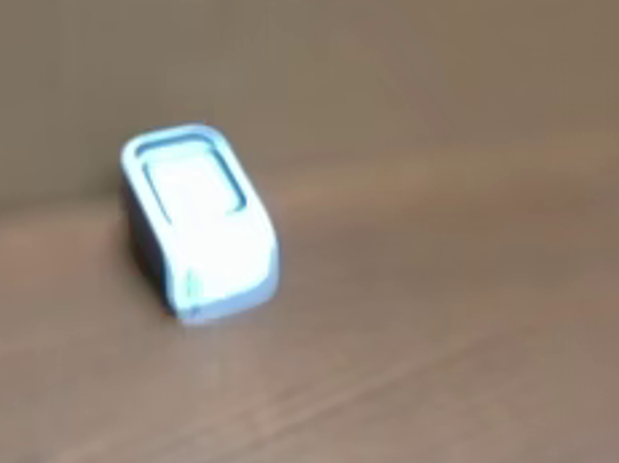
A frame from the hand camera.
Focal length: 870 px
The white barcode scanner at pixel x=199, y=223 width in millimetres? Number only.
104
